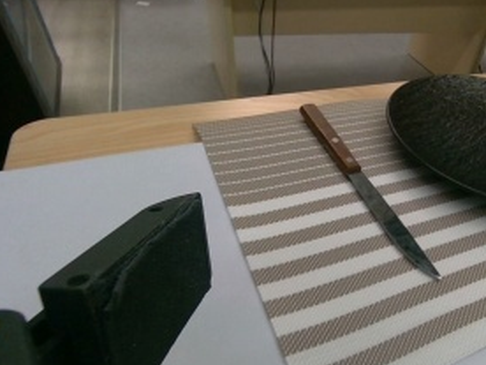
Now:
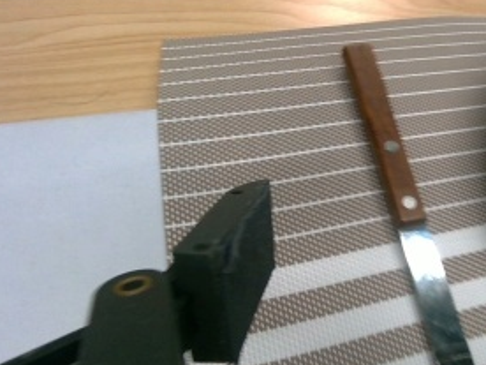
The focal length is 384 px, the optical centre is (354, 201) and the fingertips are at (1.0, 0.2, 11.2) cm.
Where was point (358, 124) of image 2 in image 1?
[316, 138]
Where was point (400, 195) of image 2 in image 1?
[344, 158]
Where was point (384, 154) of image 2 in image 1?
[332, 144]
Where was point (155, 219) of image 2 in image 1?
[212, 182]
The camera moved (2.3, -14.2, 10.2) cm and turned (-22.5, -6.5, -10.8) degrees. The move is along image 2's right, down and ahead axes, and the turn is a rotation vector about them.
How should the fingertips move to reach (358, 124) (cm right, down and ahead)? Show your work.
In image 1: (316, 138)
Lens distortion: small
Without the rotation = (316, 138) rotated by (22.5, 6.5, 10.8) degrees = (388, -39)
Shift in y = -39 - 124 = -163 px
Pixels from centre = -39 - 201 = -240 px
Depth = (focal length * move down - pixels from centre * move ahead) / shift = (384 * (-14.2) - (-240) * 10.2) / (-163) = (-5452.8 - (-2448)) / (-163) = -3004.8 / (-163) = 18.4 cm
Right of the camera = (x - centre x) * depth / focal length = (358 - 354) * 18.4 / 384 = 0.2 cm
Down from the camera = (y - centre y) * depth / focal length = (124 - 201) * 18.4 / 384 = -3.7 cm
Offset = (right, down, depth) - fingertips = (0.2, -3.7, 18.4) - (1.0, 0.2, 11.2) = (-0.8, -3.9, 7.2) cm
Between the fingers? no
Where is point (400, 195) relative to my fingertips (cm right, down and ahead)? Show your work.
In image 1: (344, 158)
Lens distortion: small
Without the rotation = (344, 158) rotated by (22.5, 6.5, 10.8) degrees = (415, -8)
Shift in y = -8 - 195 = -203 px
Pixels from centre = -8 - 201 = -209 px
Depth = (focal length * move down - pixels from centre * move ahead) / shift = (384 * (-14.2) - (-209) * 10.2) / (-203) = (-5452.8 - (-2131.8)) / (-203) = -3321 / (-203) = 16.4 cm
Right of the camera = (x - centre x) * depth / focal length = (400 - 354) * 16.4 / 384 = 2.0 cm
Down from the camera = (y - centre y) * depth / focal length = (195 - 201) * 16.4 / 384 = -0.3 cm
Offset = (right, down, depth) - fingertips = (2.0, -0.3, 16.4) - (1.0, 0.2, 11.2) = (1.0, -0.5, 5.2) cm
Between the fingers? no
